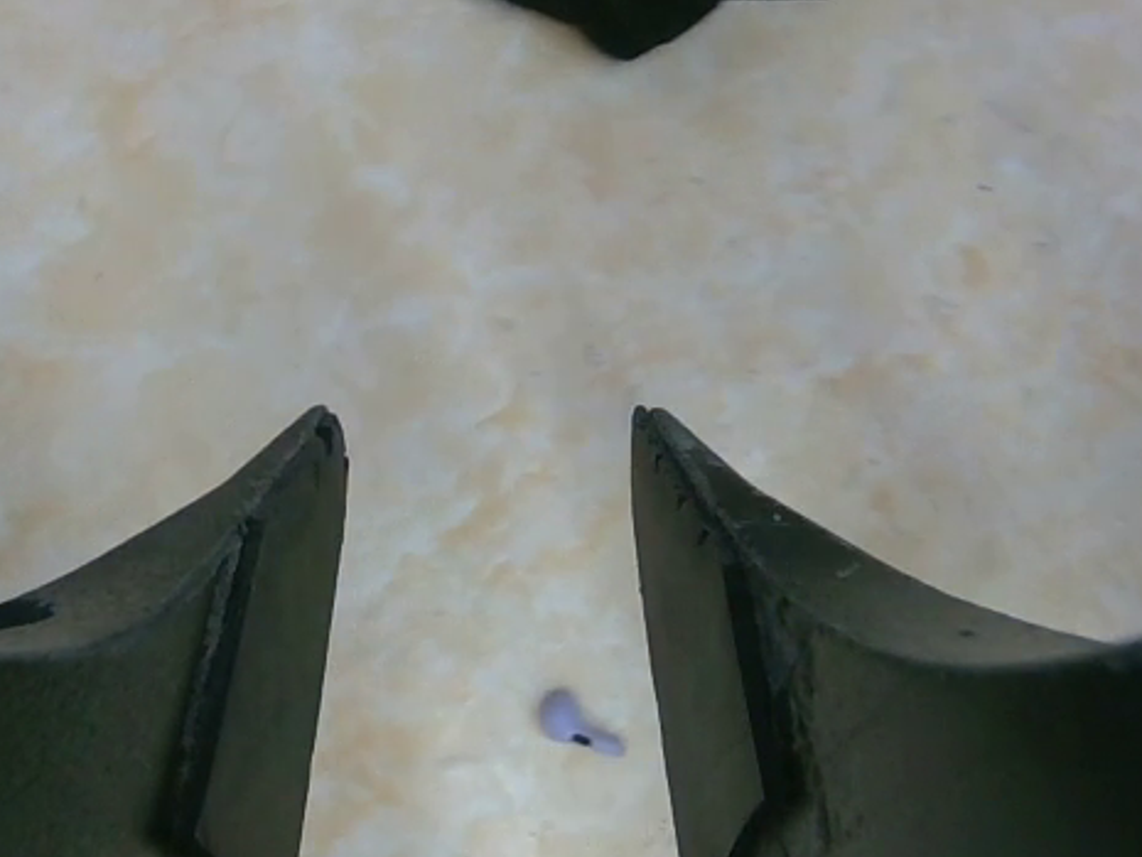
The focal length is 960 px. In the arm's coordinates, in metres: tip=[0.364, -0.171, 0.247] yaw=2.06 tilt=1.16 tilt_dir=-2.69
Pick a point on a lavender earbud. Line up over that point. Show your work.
Lavender earbud: pixel (561, 720)
Where the gripper would land: (452, 530)
Gap right in the image: about 0.040 m
Gap up in the image: about -0.069 m
Image right, in the arm's axes = (cos(yaw), sin(yaw)) = (cos(2.06), sin(2.06)) = (-0.470, 0.883)
Image up, in the arm's axes = (-sin(yaw), cos(yaw)) = (-0.883, -0.470)
Move = gap right * image right + gap up * image up = 0.040 * (-0.470, 0.883) + (-0.069) * (-0.883, -0.470) = (0.042, 0.068) m
New position = tip + move = (0.364, -0.171) + (0.042, 0.068) = (0.406, -0.103) m
Length of the move = sqrt(0.042^2 + 0.068^2) = 0.080 m
Lined up to begin with (within 0.02 m)? 0.080 >= 0.02, so no
